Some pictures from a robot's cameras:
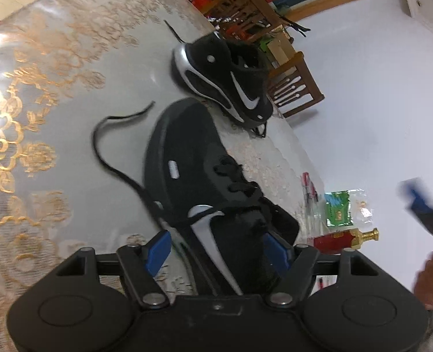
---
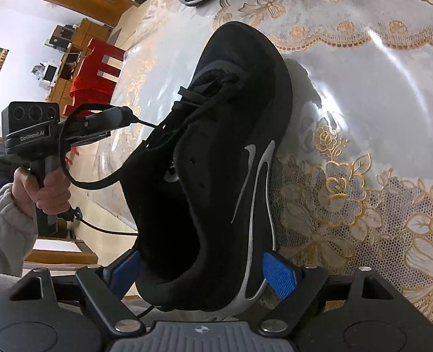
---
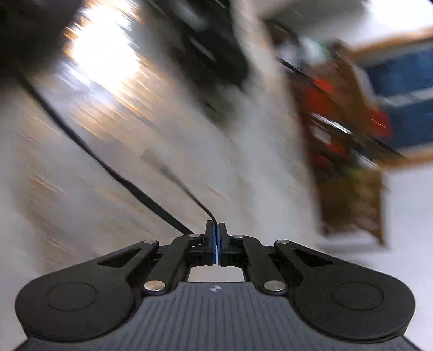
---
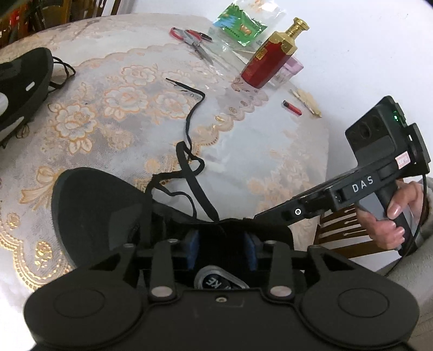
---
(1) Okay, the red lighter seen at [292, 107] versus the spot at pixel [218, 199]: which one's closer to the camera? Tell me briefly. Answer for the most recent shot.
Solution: Closer: the spot at pixel [218, 199]
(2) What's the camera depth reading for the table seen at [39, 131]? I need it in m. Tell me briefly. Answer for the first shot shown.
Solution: Around 0.141 m.
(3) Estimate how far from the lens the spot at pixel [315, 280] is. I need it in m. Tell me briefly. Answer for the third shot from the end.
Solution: It's about 0.078 m away.
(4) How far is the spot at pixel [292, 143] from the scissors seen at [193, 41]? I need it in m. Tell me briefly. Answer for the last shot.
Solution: About 0.422 m.
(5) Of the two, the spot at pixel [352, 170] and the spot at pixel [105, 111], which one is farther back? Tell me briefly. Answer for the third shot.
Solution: It's the spot at pixel [352, 170].
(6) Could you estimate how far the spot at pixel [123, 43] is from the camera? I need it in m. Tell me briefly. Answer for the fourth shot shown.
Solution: Its depth is about 0.343 m.
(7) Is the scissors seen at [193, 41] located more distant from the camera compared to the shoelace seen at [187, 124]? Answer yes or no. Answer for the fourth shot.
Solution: yes
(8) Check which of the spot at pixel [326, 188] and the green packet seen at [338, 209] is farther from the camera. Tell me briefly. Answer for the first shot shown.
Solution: Probably the spot at pixel [326, 188].
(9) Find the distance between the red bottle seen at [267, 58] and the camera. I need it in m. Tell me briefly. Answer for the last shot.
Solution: That's 0.450 m.
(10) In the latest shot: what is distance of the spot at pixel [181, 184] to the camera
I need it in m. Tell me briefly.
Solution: Estimated at 0.262 m.
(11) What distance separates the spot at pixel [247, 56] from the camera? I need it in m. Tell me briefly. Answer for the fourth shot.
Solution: That's 0.642 m.
